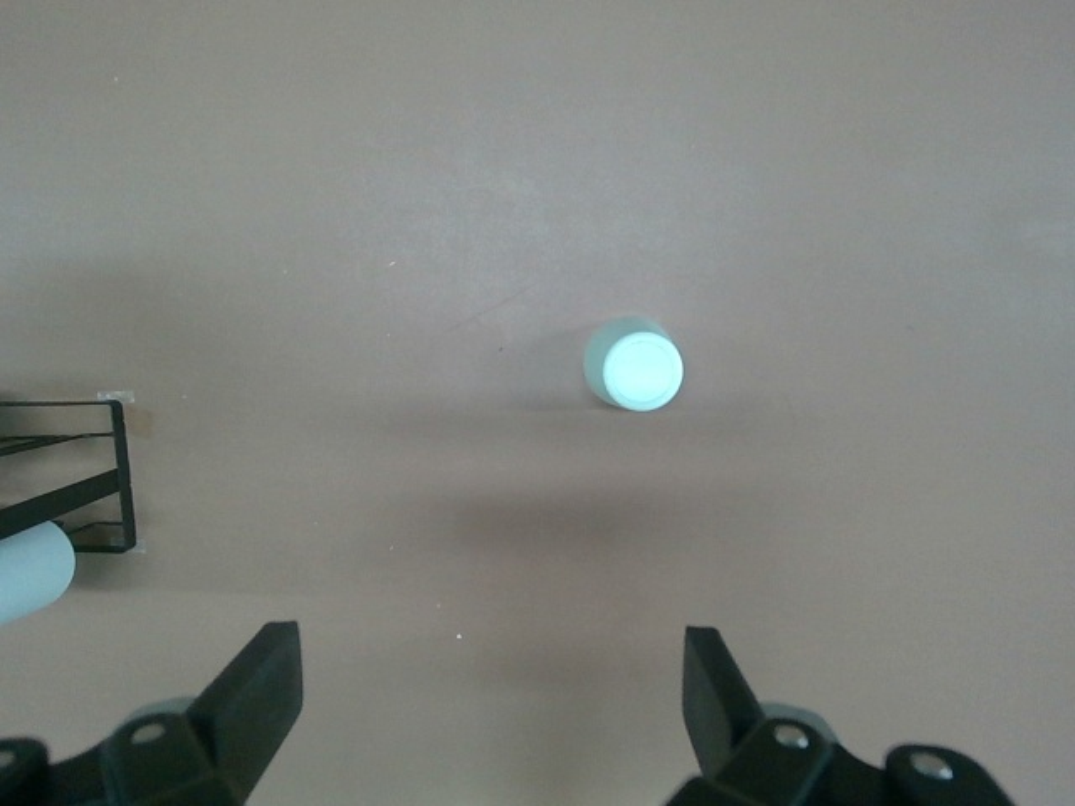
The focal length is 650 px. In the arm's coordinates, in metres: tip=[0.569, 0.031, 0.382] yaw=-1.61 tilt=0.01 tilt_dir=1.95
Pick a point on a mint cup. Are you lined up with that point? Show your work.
Mint cup: at (635, 366)
Spot straight below the gripper: (530, 421)
Error right in the image ≈ 0.075 m
Error up in the image ≈ 0.050 m
Image right, in the arm's axes = (cos(yaw), sin(yaw)) = (cos(-1.61), sin(-1.61)) = (-0.039, -0.999)
Image up, in the arm's axes = (-sin(yaw), cos(yaw)) = (0.999, -0.039)
Move = error right * image right + error up * image up = 0.075 * (-0.039, -0.999) + 0.050 * (0.999, -0.039) = (0.047, -0.077) m
Goal = tip + move = (0.569, 0.031) + (0.047, -0.077) = (0.616, -0.046) m
Length of the move = sqrt(0.047^2 + (-0.077)^2) = 0.090 m
Lined up (within 0.02 m)? 0.090 >= 0.02, so no
